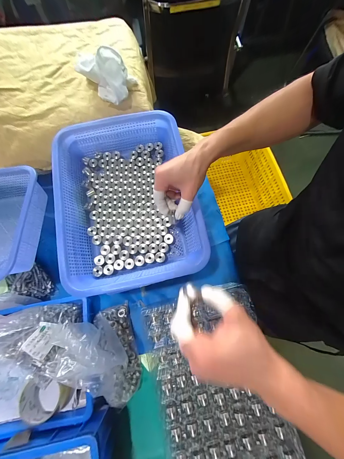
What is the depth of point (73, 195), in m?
0.372
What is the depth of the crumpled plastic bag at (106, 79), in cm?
47.0
